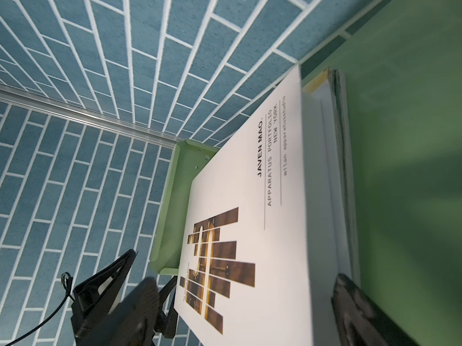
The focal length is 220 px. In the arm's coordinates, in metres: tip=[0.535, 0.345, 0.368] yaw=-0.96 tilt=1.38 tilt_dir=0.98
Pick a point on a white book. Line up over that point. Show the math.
White book: pixel (269, 226)
Where the gripper would land: (282, 291)
Offset right in the picture ≈ -0.005 m
Offset up in the picture ≈ 0.031 m
Picture right, in the arm's axes = (cos(yaw), sin(yaw)) = (cos(-0.96), sin(-0.96)) = (0.574, -0.819)
Picture up, in the arm's axes = (-sin(yaw), cos(yaw)) = (0.819, 0.574)
Move = offset right * picture right + offset up * picture up = -0.005 * (0.574, -0.819) + 0.031 * (0.819, 0.574) = (0.023, 0.022) m
Target = tip + move = (0.535, 0.345) + (0.023, 0.022) = (0.558, 0.367) m
Distance to move = sqrt(0.023^2 + 0.022^2) = 0.032 m
Lined up before the move (within 0.02 m)? 0.032 >= 0.02, so no
